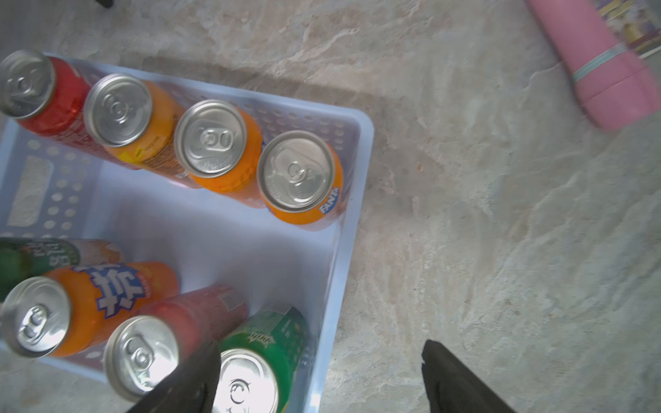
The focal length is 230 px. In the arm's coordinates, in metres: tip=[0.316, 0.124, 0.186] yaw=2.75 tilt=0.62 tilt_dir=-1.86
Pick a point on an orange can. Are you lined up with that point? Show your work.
Orange can: at (217, 134)
Spot straight below the gripper: (329, 306)
Offset right in the picture ~ -0.082 m
Offset up in the picture ~ 0.118 m
Picture right, in the arm's axes = (cos(yaw), sin(yaw)) = (cos(2.75), sin(2.75)) = (-0.924, 0.382)
Picture up, in the arm's axes = (-sin(yaw), cos(yaw)) = (-0.382, -0.924)
Move = offset right * picture right + offset up * picture up = -0.082 * (-0.924, 0.382) + 0.118 * (-0.382, -0.924) = (0.031, -0.140) m
New position = tip + move = (0.316, 0.124) + (0.031, -0.140) = (0.347, -0.016) m
Distance to move = sqrt(0.031**2 + (-0.140)**2) = 0.143 m
Lined up (within 0.02 m)? 0.143 >= 0.02, so no
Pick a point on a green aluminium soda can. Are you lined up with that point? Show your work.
Green aluminium soda can: at (262, 349)
Spot straight below the gripper: (329, 306)
Offset right in the picture ~ -0.046 m
Offset up in the picture ~ -0.023 m
Picture right, in the arm's axes = (cos(yaw), sin(yaw)) = (cos(2.75), sin(2.75)) = (-0.924, 0.382)
Picture up, in the arm's axes = (-sin(yaw), cos(yaw)) = (-0.382, -0.924)
Move = offset right * picture right + offset up * picture up = -0.046 * (-0.924, 0.382) + (-0.023) * (-0.382, -0.924) = (0.051, 0.004) m
New position = tip + move = (0.316, 0.124) + (0.051, 0.004) = (0.367, 0.128) m
Distance to move = sqrt(0.051**2 + 0.004**2) = 0.051 m
Lined up (within 0.02 m)? 0.051 >= 0.02, so no
